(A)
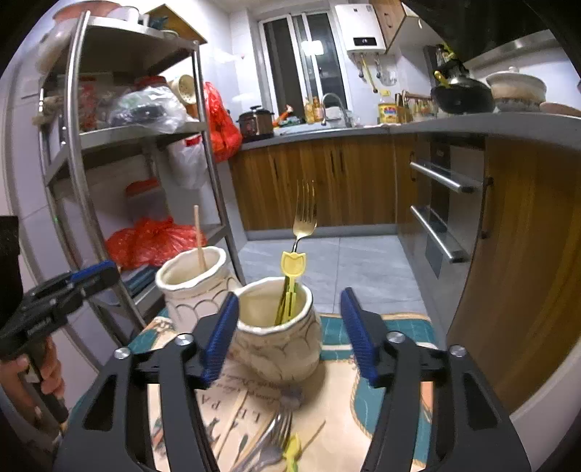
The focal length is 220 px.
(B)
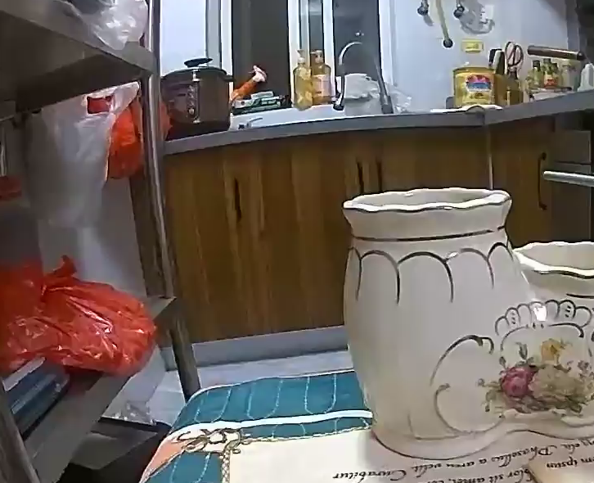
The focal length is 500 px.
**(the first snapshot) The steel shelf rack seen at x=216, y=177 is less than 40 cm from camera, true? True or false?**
false

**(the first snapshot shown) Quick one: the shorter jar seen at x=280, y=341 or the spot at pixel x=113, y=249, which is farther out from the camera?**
the spot at pixel x=113, y=249

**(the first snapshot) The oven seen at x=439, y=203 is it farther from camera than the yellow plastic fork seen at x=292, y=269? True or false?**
true

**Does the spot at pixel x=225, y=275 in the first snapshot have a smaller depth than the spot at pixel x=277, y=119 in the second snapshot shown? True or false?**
true

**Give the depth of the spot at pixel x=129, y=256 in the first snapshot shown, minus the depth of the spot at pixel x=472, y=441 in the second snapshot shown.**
29.2 cm

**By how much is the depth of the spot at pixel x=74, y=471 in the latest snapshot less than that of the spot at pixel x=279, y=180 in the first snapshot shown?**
84.5 cm

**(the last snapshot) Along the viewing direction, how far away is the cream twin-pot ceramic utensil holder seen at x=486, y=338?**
21.5 cm

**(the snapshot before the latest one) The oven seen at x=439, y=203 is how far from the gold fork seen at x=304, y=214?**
68.7 cm

